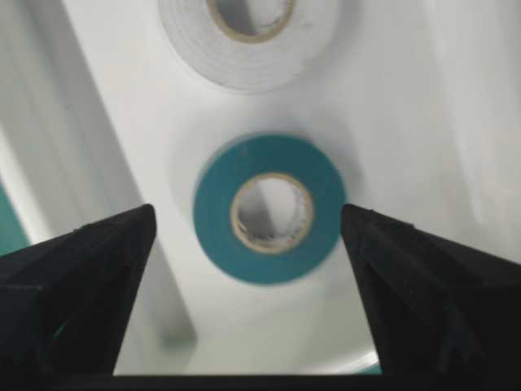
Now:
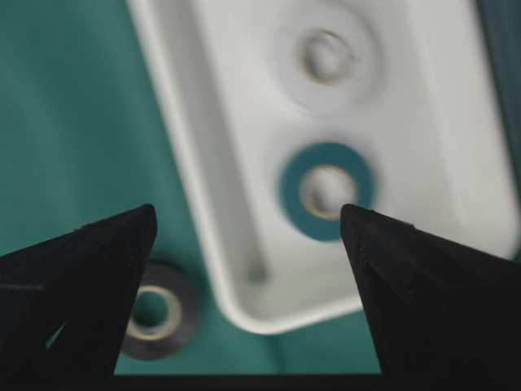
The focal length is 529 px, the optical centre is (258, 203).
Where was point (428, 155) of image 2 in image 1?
[429, 132]
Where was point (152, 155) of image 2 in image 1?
out of view
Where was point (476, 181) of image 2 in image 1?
[506, 166]
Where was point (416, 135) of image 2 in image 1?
[408, 104]
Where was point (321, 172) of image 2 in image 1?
[263, 183]
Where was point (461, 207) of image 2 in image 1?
[484, 205]
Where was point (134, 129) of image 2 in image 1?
out of view
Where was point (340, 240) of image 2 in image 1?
[303, 276]
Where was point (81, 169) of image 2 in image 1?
out of view
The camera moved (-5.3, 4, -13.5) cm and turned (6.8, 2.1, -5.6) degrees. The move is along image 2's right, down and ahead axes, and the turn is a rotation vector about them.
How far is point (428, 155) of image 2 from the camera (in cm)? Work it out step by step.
In image 1: (429, 132)
Lens distortion: small
Corrected for the turn = (429, 132) rotated by (-6.8, -2.1, 5.6) degrees = (410, 211)
Shift in y = 211 - 155 = 56 px
Pixels from centre = 211 - 203 = 8 px
Depth = (focal length · move down - pixels from centre · move ahead) / shift = (529 · 4 - 8 · (-13.5)) / 56 = (2116 - (-108)) / 56 = 2224 / 56 = 39.7 cm
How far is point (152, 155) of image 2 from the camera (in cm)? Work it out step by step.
In image 1: out of view, so can't triangulate
Depth ≈ 36.3 cm
